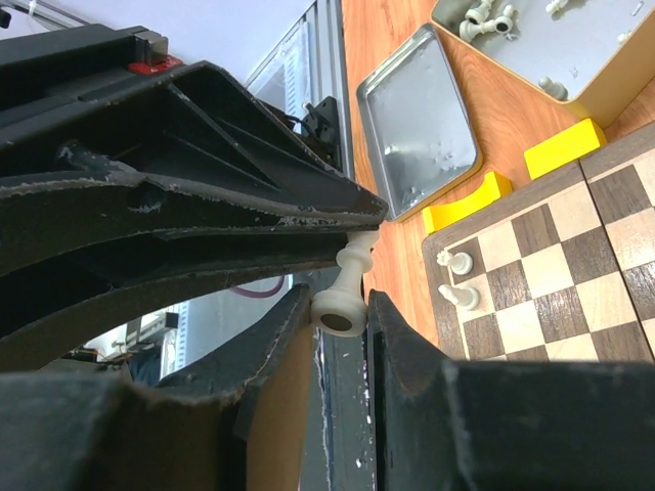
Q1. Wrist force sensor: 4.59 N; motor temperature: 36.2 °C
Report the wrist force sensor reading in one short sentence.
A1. The wrist force sensor reads 4.59 N.

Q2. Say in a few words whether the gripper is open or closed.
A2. Closed on an object

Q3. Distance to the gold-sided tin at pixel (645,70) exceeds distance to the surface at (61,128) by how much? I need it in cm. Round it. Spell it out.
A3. Seventeen centimetres.

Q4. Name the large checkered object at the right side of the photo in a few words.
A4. A chessboard

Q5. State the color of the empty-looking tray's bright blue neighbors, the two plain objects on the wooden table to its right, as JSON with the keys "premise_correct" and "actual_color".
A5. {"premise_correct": false, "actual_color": "yellow"}

